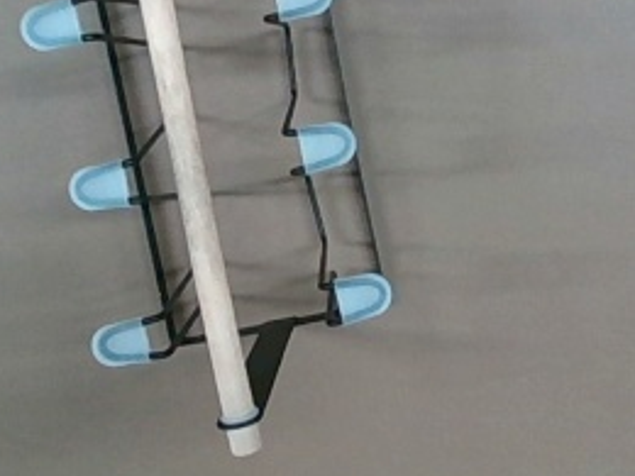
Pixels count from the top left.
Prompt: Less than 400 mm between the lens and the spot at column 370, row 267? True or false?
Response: False.

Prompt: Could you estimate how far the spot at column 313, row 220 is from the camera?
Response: 572 mm.

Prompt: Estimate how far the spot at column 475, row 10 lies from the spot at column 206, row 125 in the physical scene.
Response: 172 mm.

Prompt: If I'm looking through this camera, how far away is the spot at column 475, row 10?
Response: 543 mm.

